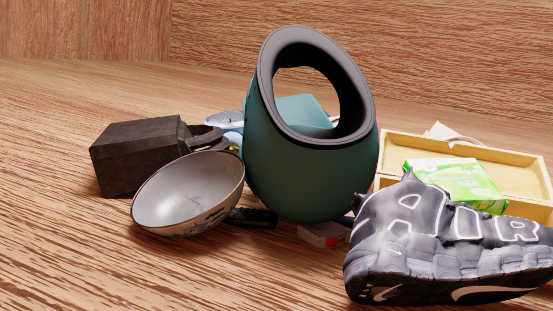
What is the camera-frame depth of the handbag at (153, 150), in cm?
80.9
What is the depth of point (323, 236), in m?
0.654
